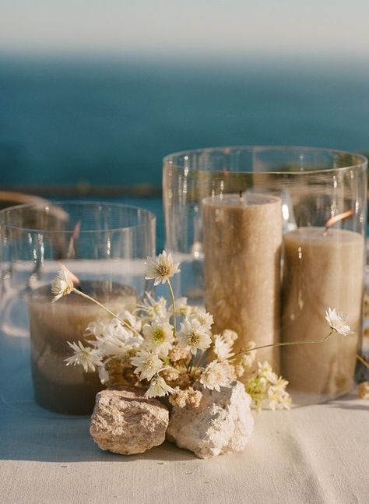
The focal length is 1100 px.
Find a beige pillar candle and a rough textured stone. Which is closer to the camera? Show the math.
Beige pillar candle: at (244, 268), depth ≈ 106.0 cm
Rough textured stone: at (214, 423), depth ≈ 94.8 cm
Comparison: 94.8 < 106.0
Closer: rough textured stone
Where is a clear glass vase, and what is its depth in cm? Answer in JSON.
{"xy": [273, 252], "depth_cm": 106.5}
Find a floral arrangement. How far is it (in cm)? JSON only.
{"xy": [175, 347], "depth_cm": 97.9}
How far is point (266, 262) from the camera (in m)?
1.064
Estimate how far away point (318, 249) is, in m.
1.064
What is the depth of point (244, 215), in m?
1.046
